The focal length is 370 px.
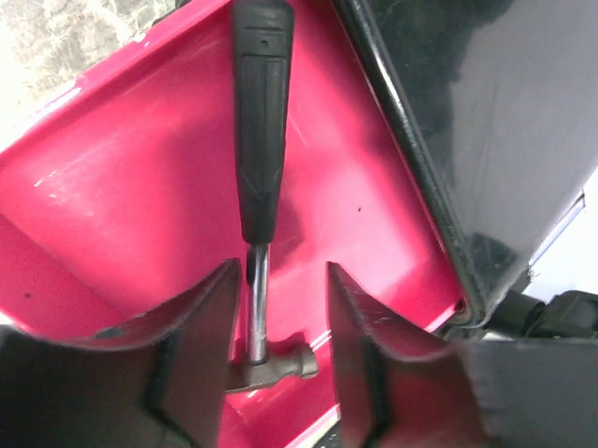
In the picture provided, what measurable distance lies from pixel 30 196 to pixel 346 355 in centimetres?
11.7

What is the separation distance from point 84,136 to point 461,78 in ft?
0.426

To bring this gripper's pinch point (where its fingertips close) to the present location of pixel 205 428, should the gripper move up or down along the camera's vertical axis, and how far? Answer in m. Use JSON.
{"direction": "down", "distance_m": 0.037}

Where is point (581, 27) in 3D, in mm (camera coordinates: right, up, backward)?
(119, 84, -153)

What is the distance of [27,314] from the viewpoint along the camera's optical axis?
0.111 meters

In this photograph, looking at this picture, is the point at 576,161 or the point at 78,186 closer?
the point at 78,186

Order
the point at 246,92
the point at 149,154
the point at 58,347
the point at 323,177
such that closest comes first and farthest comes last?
the point at 58,347 < the point at 246,92 < the point at 149,154 < the point at 323,177

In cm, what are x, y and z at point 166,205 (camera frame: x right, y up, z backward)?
(-5.2, 0.8, -14.4)

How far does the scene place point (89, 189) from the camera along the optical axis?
0.433ft

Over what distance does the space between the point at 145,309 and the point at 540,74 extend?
0.616ft

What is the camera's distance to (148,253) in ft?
0.484

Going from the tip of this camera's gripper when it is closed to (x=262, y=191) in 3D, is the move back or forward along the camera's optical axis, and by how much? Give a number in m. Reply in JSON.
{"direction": "back", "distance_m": 0.020}

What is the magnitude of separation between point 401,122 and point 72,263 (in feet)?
0.421

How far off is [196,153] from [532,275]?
60.3 centimetres

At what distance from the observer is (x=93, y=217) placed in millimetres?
135

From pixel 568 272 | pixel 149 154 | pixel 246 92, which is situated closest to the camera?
pixel 246 92

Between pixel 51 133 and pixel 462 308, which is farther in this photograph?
pixel 462 308

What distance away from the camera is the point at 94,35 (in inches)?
8.55

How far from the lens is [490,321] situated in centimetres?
48.8

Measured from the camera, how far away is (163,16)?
23.4 cm

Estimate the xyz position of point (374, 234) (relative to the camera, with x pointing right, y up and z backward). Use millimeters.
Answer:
(39, -4, -185)

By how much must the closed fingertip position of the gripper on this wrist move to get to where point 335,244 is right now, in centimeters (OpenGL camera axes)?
(2.5, 0.9, -3.1)

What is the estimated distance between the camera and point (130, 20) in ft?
0.738

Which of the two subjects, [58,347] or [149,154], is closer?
[58,347]

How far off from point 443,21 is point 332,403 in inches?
6.75

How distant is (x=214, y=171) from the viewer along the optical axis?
146mm

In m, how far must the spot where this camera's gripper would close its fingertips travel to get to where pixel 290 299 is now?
0.036
